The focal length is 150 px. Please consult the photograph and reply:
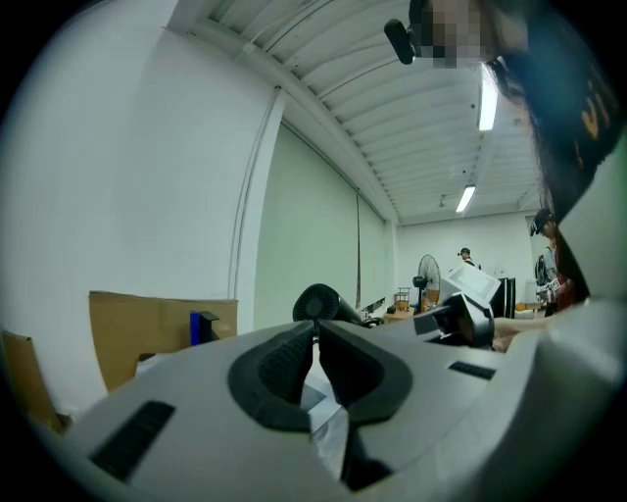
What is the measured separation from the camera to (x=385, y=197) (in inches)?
111.30

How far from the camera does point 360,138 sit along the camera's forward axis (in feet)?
5.339

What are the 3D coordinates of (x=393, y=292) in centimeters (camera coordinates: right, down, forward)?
(189.5, 102.7, 324.3)

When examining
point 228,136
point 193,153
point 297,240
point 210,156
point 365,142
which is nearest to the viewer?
point 193,153

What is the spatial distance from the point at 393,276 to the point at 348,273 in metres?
2.100

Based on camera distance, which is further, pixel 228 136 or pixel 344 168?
pixel 344 168

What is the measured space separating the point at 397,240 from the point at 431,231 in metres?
0.993

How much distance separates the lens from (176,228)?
0.446 metres

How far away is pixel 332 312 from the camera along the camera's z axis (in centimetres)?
17.4

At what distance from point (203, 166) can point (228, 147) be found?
7.37 inches

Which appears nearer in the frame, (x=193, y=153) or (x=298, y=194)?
(x=193, y=153)

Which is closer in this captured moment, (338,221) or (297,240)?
(297,240)

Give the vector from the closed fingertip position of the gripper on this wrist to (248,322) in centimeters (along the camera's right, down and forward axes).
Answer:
(-31.6, 28.2, 50.6)

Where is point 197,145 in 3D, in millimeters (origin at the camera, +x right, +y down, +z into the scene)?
(-540, -483, 490)

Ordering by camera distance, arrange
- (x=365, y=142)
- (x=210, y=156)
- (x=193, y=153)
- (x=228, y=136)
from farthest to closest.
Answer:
(x=365, y=142), (x=228, y=136), (x=210, y=156), (x=193, y=153)

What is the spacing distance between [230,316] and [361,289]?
1979mm

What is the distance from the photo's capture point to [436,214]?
3275 mm

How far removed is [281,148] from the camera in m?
1.116

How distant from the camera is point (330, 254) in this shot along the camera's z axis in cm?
157.3

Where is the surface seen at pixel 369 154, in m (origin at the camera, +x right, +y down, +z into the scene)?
(0.814, -1.410, 1.883)

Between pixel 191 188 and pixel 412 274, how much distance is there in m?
4.378

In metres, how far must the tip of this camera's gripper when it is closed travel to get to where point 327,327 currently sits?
0.015

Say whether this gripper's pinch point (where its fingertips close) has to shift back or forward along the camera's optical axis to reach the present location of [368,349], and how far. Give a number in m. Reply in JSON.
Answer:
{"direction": "back", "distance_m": 0.044}

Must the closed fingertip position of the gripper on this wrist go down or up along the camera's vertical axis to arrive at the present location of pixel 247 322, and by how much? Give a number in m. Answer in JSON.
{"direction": "down", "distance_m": 0.281}

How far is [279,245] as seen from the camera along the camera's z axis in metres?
1.052

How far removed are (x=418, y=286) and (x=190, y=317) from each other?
227.0 centimetres

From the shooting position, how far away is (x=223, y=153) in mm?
596
